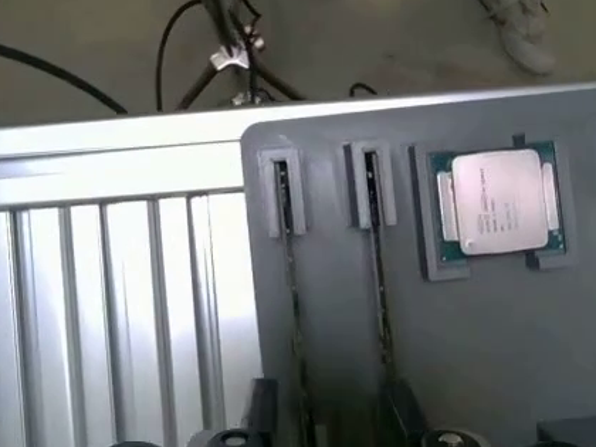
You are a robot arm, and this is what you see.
The range from the camera to pixel (144, 410) is 25.0 cm.
distance from pixel (294, 210) to pixel (178, 410) is roughly 10.6 cm
Of pixel (373, 88) and pixel (294, 210), the one with the larger depth is pixel (373, 88).
The camera depth at pixel (182, 436) is 25.1 cm.
The distance from the camera to pixel (70, 409) is 24.8 cm.
Pixel (178, 410) appears at a camera distance of 25.1 cm.
The straight-line distance between pixel (182, 436) and pixel (373, 88) is 93.6 cm.
